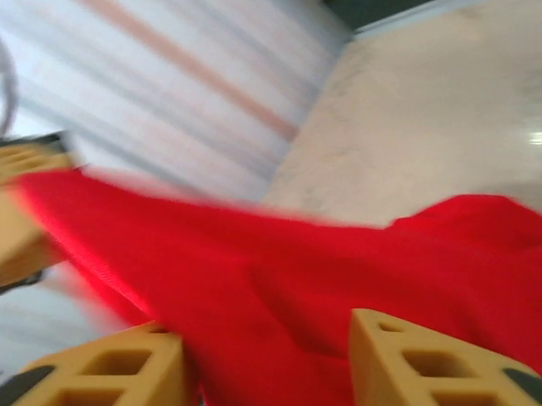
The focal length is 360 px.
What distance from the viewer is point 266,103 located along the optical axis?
0.811 metres

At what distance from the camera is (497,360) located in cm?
6.6

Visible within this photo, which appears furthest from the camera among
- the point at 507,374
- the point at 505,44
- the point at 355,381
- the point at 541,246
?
the point at 505,44

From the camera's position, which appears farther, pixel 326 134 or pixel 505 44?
pixel 326 134

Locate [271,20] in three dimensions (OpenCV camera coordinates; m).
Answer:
(0.002, -0.395, 0.771)

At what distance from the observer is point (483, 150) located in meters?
0.383

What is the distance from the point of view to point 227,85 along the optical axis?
2.528ft

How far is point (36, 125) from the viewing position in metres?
0.660

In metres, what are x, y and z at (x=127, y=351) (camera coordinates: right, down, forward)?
(-0.029, 0.030, 0.073)

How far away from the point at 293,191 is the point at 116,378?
0.631m

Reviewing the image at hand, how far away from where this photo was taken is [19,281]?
15.5 cm

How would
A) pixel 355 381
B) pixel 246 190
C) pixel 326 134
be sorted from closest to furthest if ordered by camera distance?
pixel 355 381, pixel 326 134, pixel 246 190

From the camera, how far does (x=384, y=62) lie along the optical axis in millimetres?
628

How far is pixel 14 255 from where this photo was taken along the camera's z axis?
125 mm

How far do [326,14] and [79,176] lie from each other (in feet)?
2.611

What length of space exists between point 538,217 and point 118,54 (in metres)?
0.708

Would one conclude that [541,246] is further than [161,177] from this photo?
No

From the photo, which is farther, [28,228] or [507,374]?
[28,228]

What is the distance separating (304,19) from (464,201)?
61.0cm

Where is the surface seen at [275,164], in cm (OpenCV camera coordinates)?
(1.1, -9.1, 85.1)

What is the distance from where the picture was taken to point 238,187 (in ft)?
2.721

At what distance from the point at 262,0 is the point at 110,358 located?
82.1cm

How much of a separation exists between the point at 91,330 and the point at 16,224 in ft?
2.446
